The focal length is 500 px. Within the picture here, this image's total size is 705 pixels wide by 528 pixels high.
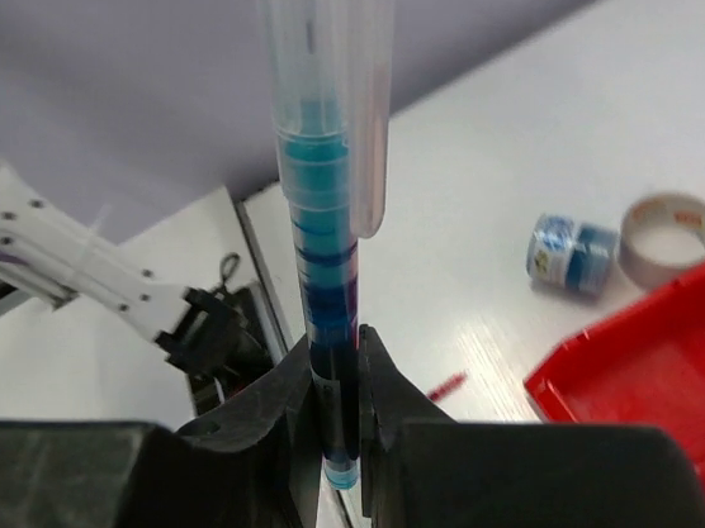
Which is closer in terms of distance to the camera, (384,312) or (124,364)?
(384,312)

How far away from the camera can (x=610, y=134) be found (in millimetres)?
585

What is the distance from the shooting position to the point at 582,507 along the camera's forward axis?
0.098 ft

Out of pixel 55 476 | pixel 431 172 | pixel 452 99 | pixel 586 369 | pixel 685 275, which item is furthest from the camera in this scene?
pixel 452 99

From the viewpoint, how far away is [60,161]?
2.129 feet

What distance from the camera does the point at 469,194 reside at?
0.610 meters

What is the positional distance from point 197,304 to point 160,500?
1.474 ft

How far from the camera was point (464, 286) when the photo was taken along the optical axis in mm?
551

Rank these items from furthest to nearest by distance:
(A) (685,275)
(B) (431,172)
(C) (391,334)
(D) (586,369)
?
(B) (431,172) → (C) (391,334) → (D) (586,369) → (A) (685,275)

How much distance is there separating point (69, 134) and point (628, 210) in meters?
0.653

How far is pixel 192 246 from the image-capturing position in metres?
0.724

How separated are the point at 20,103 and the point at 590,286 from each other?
657mm

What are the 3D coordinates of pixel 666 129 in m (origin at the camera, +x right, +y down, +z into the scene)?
(0.360, -0.154, 0.562)

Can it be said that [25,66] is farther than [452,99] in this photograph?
No

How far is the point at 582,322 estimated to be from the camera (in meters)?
0.487

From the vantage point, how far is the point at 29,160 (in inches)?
24.98

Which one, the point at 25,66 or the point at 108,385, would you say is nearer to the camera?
the point at 25,66

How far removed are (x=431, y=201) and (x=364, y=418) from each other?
561 mm

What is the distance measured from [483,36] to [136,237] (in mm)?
609

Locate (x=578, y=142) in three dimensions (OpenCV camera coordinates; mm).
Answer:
(273, -147, 594)

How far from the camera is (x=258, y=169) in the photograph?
2.507 feet

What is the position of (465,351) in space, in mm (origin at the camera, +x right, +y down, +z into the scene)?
(118, 91, 513)

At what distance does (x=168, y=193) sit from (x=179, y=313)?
0.337 m
